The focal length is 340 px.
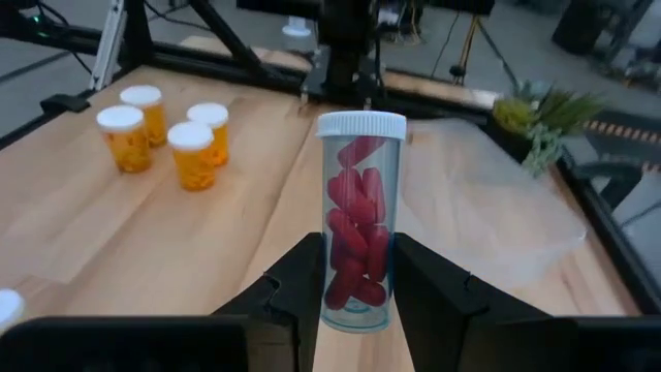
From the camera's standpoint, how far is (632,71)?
11.705ft

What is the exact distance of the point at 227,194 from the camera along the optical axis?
38.6 centimetres

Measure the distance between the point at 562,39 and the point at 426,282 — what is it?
209.12 inches

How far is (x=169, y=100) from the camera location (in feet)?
1.72

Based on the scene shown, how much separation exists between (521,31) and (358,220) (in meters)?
5.63

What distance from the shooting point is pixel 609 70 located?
12.201 ft

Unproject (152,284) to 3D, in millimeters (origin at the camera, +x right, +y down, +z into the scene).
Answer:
(-153, 84, 292)

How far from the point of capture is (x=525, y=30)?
4.65m

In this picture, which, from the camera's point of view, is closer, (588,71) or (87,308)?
(87,308)

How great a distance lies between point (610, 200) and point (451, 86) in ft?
1.13

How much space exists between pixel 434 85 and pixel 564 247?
0.48 m

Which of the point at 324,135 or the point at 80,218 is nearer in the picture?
the point at 324,135

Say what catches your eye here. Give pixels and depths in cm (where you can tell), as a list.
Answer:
- clear medicine bottle (359,222)
- orange bottles (194,165): 36.2 cm

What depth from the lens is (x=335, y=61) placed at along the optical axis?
1.789 ft

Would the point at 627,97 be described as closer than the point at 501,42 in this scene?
Yes

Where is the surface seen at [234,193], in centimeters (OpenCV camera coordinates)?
(-10.8, 0.7, 38.9)

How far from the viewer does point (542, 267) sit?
0.31 meters

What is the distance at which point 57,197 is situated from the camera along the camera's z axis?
0.35 m
